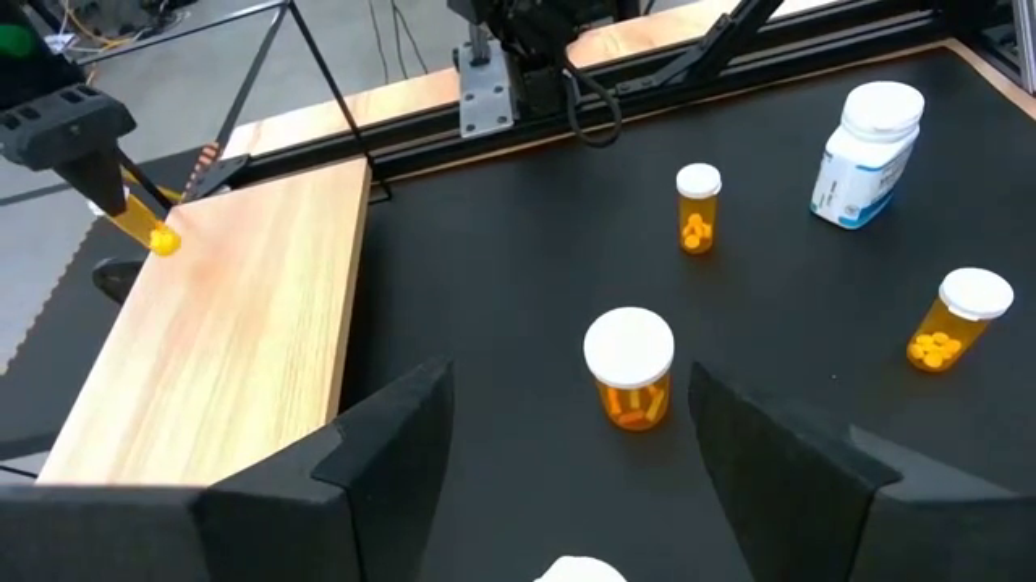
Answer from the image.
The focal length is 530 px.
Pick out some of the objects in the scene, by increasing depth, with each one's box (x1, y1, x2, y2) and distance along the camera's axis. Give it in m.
orange pill bottle: [906, 267, 1013, 372], 0.243 m
white bottle cap: [939, 267, 1013, 322], 0.244 m
orange pill bottle: [583, 307, 675, 432], 0.262 m
white bottle cap: [583, 307, 675, 390], 0.264 m
white bottle cap: [842, 81, 924, 142], 0.303 m
white plastic bottle: [811, 81, 924, 230], 0.310 m
orange pill bottle: [677, 163, 722, 254], 0.329 m
white bottle cap: [677, 163, 722, 199], 0.329 m
wooden board: [39, 160, 369, 485], 0.353 m
wooden board: [223, 0, 834, 157], 0.552 m

